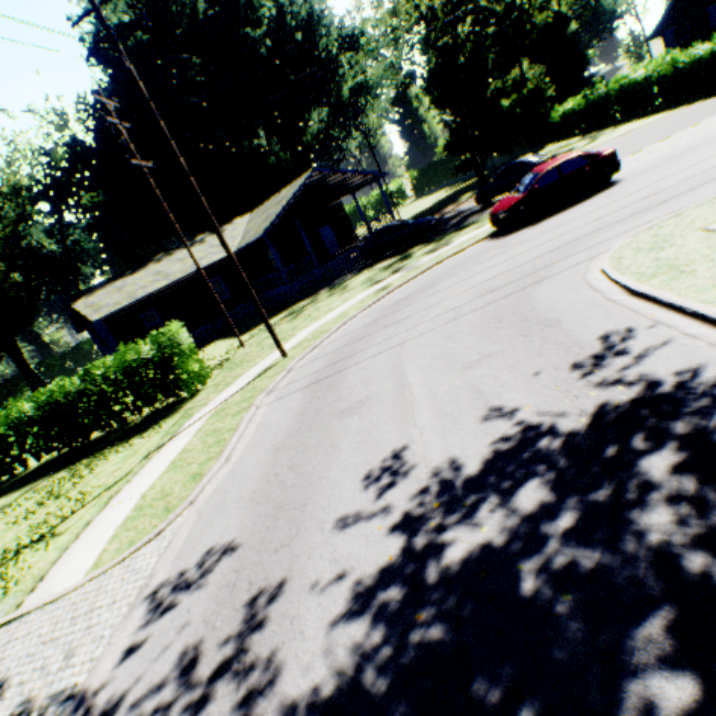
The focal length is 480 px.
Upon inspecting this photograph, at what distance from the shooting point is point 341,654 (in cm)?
445

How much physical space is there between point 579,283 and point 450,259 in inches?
382

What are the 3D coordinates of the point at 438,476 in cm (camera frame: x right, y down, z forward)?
(106, 159, 644)

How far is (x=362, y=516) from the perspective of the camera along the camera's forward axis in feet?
20.8

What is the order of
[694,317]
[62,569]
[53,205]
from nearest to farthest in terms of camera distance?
[694,317]
[62,569]
[53,205]

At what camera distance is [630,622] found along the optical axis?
3.62m

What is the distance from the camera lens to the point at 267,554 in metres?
6.48

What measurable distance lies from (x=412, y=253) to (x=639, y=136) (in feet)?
45.4

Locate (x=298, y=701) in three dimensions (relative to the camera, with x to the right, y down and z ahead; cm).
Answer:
(-53, 308, 417)

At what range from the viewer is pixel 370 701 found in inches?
153

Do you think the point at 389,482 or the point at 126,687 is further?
the point at 389,482

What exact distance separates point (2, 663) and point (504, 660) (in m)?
7.47

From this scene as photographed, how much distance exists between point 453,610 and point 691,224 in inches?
403

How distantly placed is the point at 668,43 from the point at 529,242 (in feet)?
112

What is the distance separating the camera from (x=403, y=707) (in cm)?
373

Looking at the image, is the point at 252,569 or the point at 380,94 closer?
the point at 252,569

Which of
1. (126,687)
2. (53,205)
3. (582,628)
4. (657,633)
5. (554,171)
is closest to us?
(657,633)

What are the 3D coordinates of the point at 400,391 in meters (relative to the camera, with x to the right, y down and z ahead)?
(0.83, 0.69, 9.71)

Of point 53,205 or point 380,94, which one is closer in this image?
point 53,205

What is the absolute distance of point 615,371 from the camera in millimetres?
6942

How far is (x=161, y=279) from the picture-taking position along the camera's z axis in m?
31.2

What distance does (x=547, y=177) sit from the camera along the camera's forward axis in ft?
62.7

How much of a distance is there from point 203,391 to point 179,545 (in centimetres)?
1067
